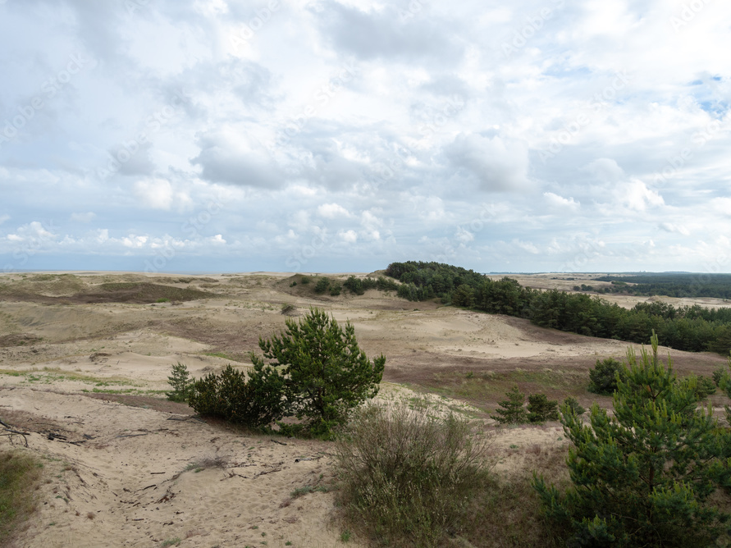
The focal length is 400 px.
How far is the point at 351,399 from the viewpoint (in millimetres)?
12131

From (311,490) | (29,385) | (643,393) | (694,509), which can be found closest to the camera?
(694,509)

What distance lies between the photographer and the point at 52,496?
7.75 m

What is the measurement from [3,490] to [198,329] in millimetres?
29500

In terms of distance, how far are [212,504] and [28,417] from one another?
27.3ft

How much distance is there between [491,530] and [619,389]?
3296 millimetres

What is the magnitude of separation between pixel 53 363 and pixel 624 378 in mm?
29438

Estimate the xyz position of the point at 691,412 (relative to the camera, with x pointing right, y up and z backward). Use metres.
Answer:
(5.08, -2.16, -6.33)

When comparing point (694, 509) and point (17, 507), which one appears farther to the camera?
point (17, 507)

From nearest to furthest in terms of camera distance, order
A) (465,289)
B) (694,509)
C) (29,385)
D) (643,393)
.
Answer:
(694,509) < (643,393) < (29,385) < (465,289)

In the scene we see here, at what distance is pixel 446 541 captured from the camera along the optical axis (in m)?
6.73

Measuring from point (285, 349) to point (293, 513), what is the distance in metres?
5.58

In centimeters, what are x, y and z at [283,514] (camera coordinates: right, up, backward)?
(-151, -443, -735)

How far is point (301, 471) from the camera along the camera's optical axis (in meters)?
9.20

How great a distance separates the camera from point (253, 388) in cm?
1275

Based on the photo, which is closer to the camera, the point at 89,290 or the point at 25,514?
the point at 25,514

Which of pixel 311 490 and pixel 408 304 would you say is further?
pixel 408 304

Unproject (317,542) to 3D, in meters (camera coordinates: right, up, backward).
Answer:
(-0.78, -4.41, -6.56)

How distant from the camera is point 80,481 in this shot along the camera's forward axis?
859cm

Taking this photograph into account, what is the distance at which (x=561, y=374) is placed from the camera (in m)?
25.1

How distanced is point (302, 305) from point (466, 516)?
41.9 m

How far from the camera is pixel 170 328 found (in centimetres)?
3533

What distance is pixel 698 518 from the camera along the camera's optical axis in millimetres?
5941
